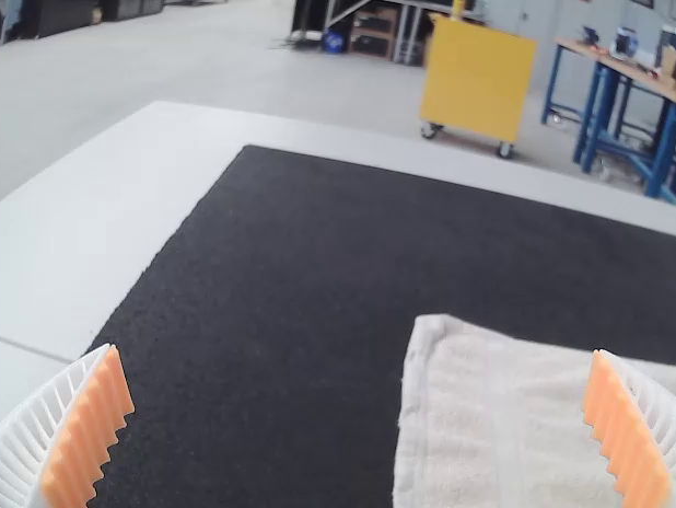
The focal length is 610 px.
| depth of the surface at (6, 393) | 34.7 centimeters |
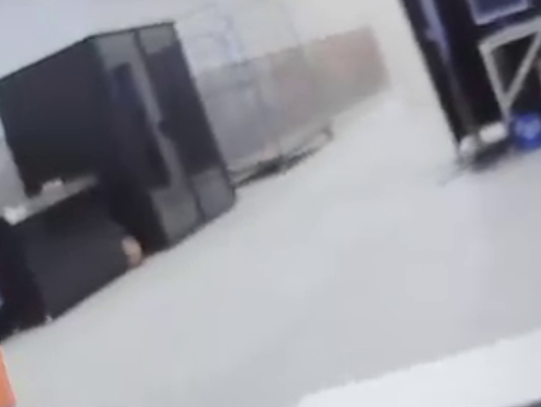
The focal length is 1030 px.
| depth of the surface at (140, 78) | 729.3 centimeters |
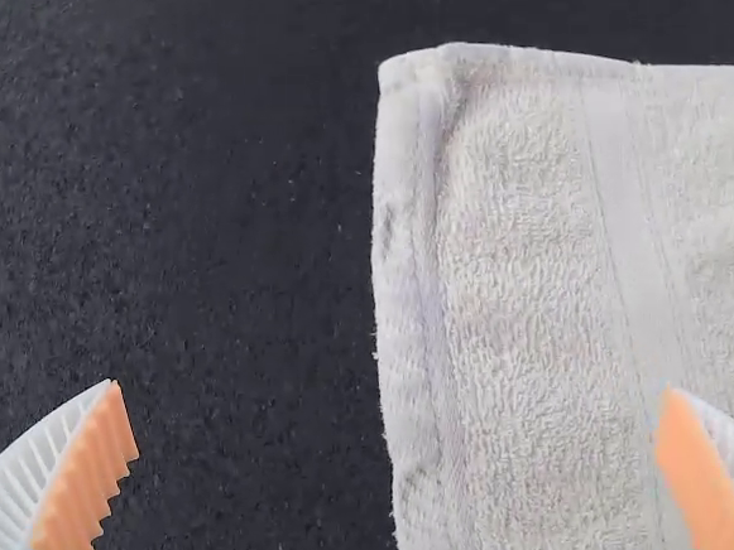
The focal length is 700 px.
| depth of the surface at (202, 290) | 19.2 centimeters |
